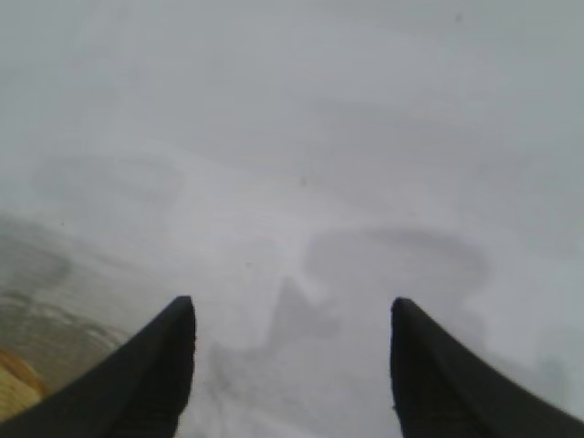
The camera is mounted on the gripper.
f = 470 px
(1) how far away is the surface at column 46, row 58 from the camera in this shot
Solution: Somewhere near 307 millimetres.
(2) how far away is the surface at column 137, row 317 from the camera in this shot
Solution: Somewhere near 250 millimetres.
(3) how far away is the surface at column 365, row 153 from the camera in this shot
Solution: Somewhere near 246 millimetres.
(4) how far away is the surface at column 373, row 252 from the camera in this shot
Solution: Somewhere near 233 millimetres.
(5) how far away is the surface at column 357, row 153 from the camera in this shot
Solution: Somewhere near 247 millimetres.
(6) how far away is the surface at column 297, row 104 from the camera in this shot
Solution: Somewhere near 262 millimetres.
